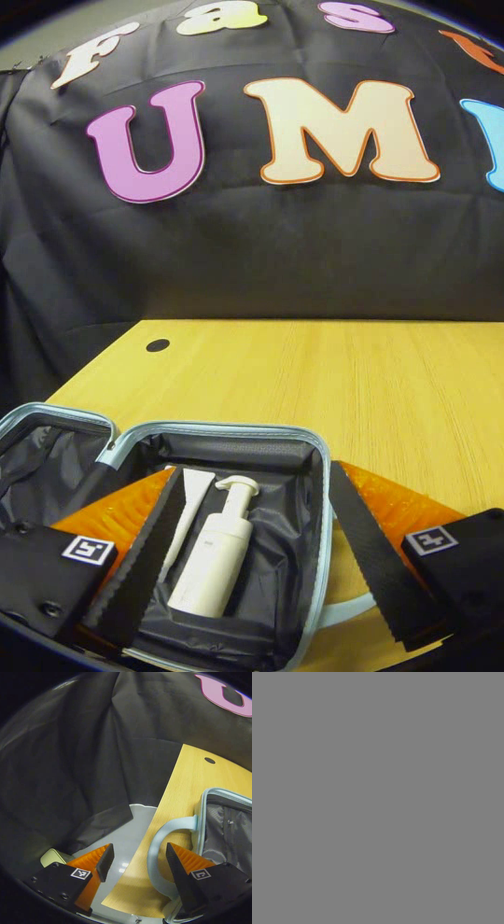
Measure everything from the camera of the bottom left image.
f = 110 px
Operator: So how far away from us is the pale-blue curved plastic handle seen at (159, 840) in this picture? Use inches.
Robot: 5.9 inches
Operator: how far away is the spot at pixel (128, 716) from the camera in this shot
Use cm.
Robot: 40.9 centimeters
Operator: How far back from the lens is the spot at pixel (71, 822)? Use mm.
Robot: 560 millimeters
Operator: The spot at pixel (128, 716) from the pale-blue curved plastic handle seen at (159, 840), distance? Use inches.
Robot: 23.3 inches
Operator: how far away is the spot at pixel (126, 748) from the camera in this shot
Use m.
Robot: 0.581 meters
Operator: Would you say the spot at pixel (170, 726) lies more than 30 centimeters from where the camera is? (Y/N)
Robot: Y
